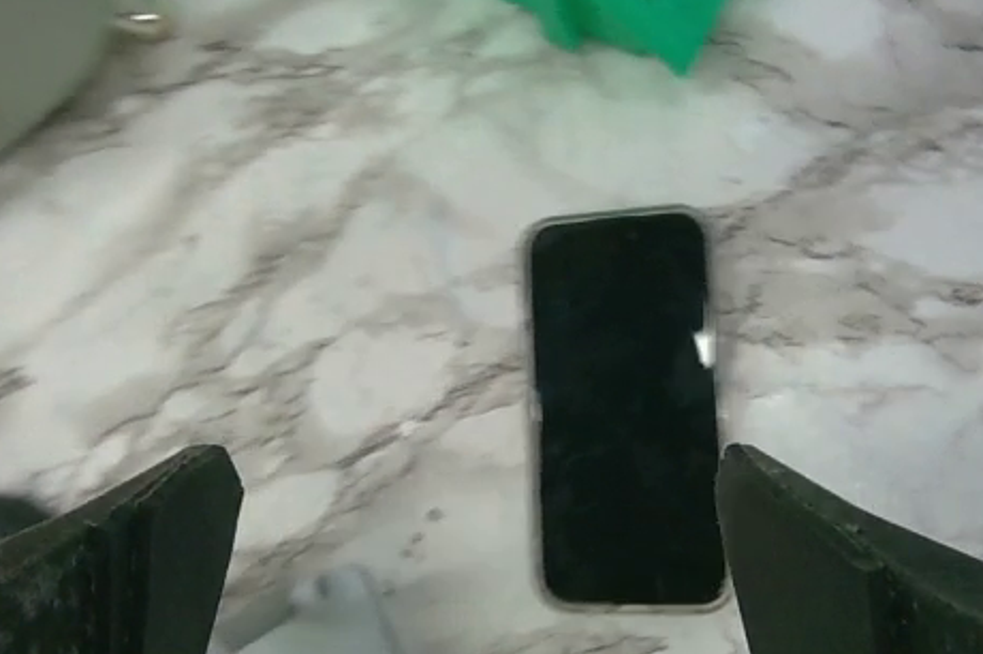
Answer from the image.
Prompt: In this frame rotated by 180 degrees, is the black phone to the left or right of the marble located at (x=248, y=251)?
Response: left

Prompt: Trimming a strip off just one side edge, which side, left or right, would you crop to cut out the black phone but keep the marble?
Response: right

